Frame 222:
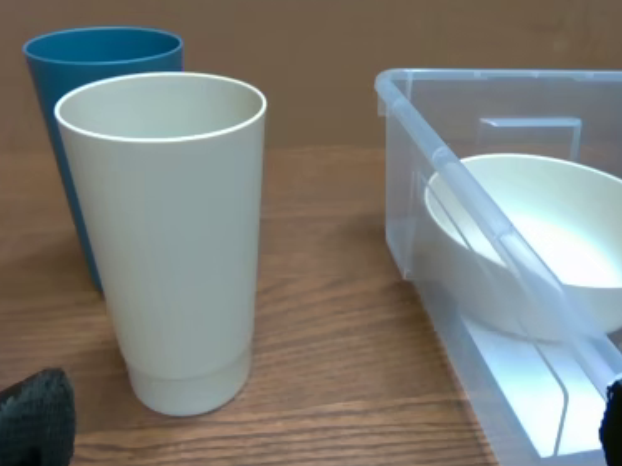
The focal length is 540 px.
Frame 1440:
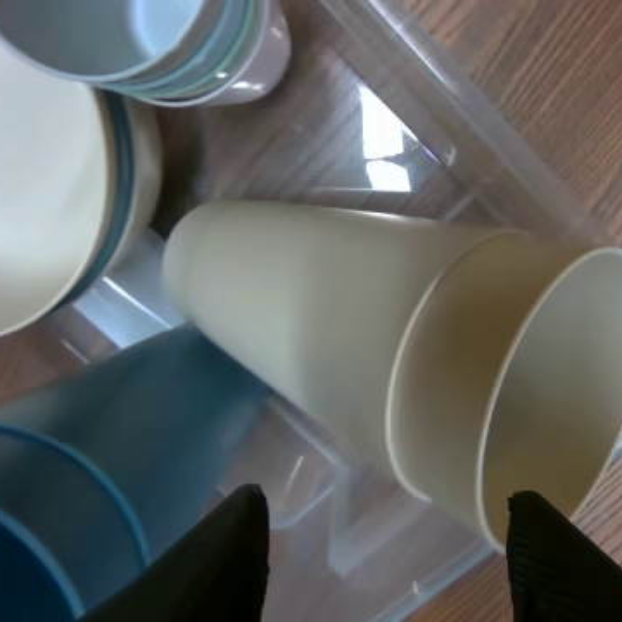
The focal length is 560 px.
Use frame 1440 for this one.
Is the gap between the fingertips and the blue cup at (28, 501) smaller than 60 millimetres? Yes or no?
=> no
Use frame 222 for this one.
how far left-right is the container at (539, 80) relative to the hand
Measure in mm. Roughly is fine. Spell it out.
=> right: one hundred fifty-seven millimetres
